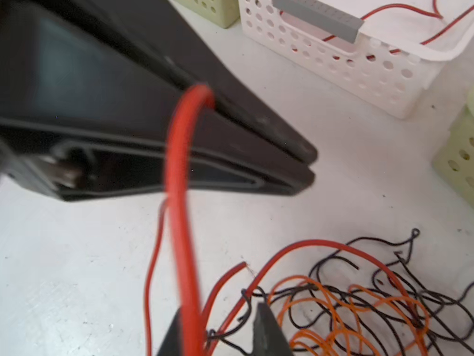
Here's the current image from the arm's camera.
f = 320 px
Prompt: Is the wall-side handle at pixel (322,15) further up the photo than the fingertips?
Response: Yes.

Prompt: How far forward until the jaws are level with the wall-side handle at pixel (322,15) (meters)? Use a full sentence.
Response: The fingertips would come level with the wall-side handle at pixel (322,15) after a forward move of 0.201 meters.

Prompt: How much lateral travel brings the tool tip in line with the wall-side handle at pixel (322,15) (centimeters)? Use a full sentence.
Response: With respect to the gripper tips, the lateral displacement of the wall-side handle at pixel (322,15) is 8.5 centimeters right.

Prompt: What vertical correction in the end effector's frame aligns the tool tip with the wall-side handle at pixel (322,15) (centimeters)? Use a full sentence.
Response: The TCP, moving up or down in gripper coordinates to center on the wall-side handle at pixel (322,15), needs to go 5.8 centimeters up.

